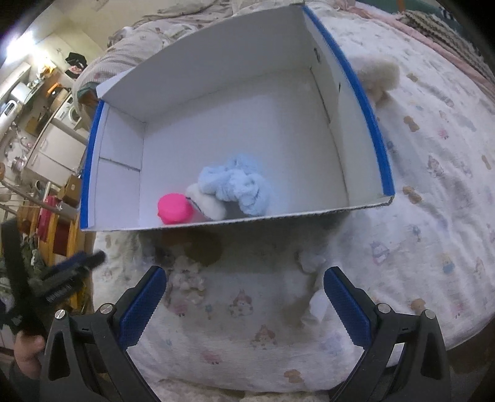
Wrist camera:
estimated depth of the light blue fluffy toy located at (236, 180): 18.4 centimetres
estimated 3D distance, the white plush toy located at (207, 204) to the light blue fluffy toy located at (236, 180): 4.5 centimetres
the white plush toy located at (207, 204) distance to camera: 20.5 centimetres
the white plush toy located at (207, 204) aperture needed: 2.3 centimetres
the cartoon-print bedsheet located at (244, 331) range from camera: 18.7 centimetres
